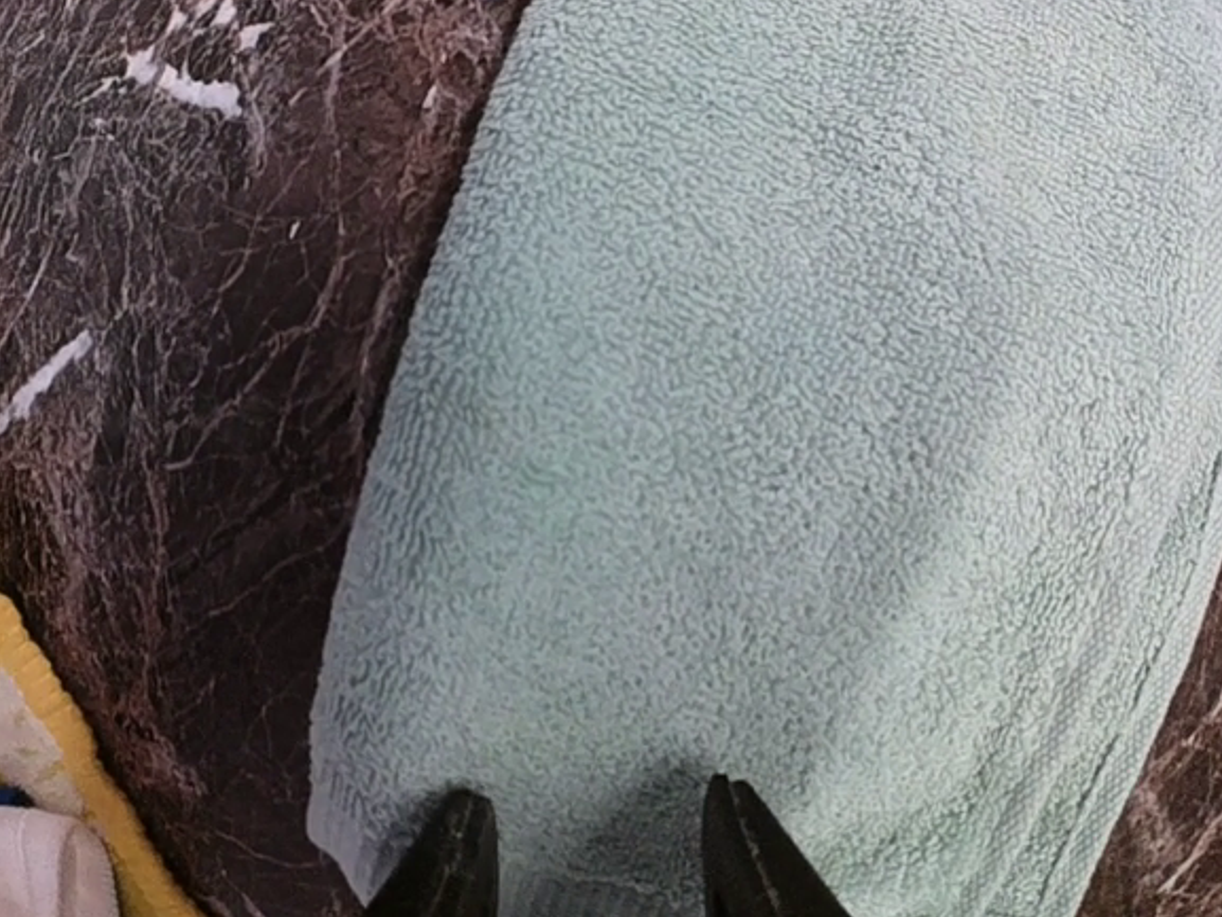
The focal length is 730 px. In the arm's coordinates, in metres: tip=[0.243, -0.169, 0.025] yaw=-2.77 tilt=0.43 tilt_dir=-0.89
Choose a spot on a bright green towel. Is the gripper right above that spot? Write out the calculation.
Bright green towel: pixel (810, 456)
Spot straight below the gripper: (607, 793)
Error right in the image ≈ 0.028 m
Error up in the image ≈ 0.050 m
Image right, in the arm's axes = (cos(yaw), sin(yaw)) = (cos(-2.77), sin(-2.77)) = (-0.932, -0.363)
Image up, in the arm's axes = (-sin(yaw), cos(yaw)) = (0.363, -0.932)
Move = error right × image right + error up × image up = 0.028 × (-0.932, -0.363) + 0.050 × (0.363, -0.932) = (-0.008, -0.057) m
New position = tip + move = (0.243, -0.169) + (-0.008, -0.057) = (0.235, -0.226) m
Length of the move = √((-0.008)² + (-0.057)²) = 0.058 m
Lined up (within 0.02 m)? 0.058 ≥ 0.02, so no
